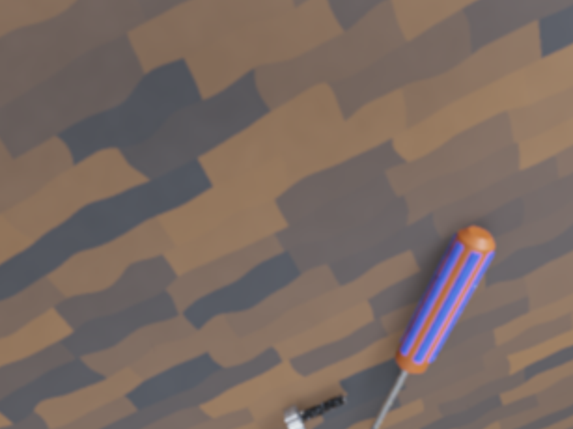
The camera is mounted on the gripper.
(1) what is distance of the spot at <327, 304> to the camera
Give it in meters.
Solution: The spot at <327, 304> appears at a camera distance of 0.25 m.
(2) what is distance of the bolt near <308, 413> to the camera
Give it in meters.
Solution: The bolt near <308, 413> appears at a camera distance of 0.28 m.
(3) what is distance of the screwdriver near <439, 306> to the camera
Give it in meters.
Solution: The screwdriver near <439, 306> appears at a camera distance of 0.25 m.
(4) what is distance of the spot at <486, 45> to the camera
Give it in meters.
Solution: The spot at <486, 45> appears at a camera distance of 0.21 m.
(5) what is distance of the spot at <307, 394> to the camera
Give it in meters.
Solution: The spot at <307, 394> appears at a camera distance of 0.28 m.
(6) what is distance of the spot at <105, 69> to the camera
Give it in meters.
Solution: The spot at <105, 69> appears at a camera distance of 0.18 m.
(7) What's the camera depth reading for the spot at <174, 202>? Give it in meters.
Solution: From the lens, the spot at <174, 202> is about 0.21 m away.
(8) Is the spot at <568, 83> at less than 0.14 m from the camera? Return a boolean.
Solution: False
